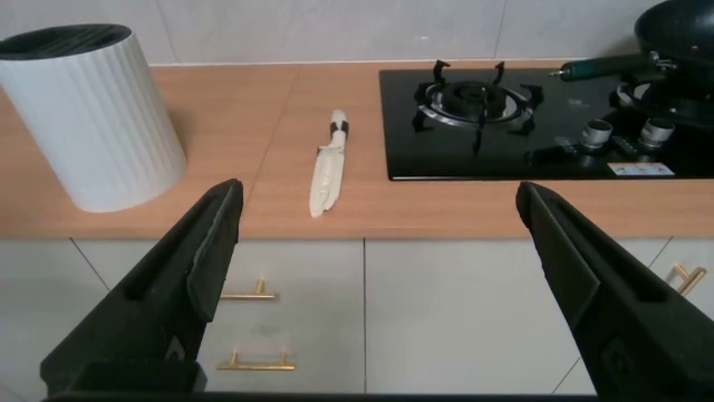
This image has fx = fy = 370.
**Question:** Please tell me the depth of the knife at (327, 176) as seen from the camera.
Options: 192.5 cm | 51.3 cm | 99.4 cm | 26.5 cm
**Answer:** 51.3 cm

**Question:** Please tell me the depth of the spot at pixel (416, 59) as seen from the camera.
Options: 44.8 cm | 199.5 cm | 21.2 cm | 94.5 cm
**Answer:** 94.5 cm

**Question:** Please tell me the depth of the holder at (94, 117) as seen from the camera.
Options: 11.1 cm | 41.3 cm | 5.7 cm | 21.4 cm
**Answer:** 41.3 cm

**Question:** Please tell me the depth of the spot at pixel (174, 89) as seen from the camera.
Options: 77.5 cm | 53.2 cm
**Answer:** 77.5 cm

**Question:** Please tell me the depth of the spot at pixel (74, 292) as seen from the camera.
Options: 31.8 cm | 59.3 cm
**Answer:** 59.3 cm

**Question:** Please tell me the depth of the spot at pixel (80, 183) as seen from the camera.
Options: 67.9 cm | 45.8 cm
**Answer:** 45.8 cm

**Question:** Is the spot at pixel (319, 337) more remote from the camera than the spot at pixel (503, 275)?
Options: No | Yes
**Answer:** Yes

